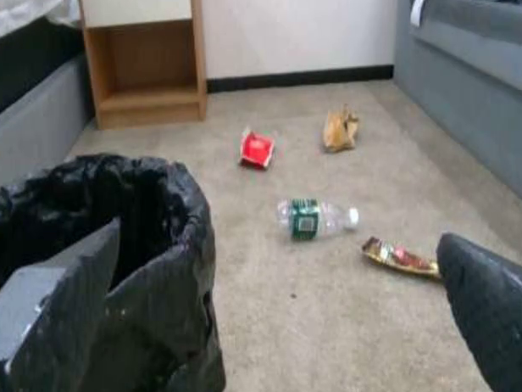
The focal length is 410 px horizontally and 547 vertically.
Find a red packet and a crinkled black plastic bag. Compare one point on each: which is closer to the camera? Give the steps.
Red packet: at (256, 147), depth ≈ 120.5 cm
Crinkled black plastic bag: at (149, 387), depth ≈ 34.3 cm
Depths: 34.3 < 120.5
Closer to the camera: crinkled black plastic bag
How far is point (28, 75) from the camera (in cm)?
119.4
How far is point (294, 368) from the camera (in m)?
0.62
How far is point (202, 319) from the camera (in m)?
0.37
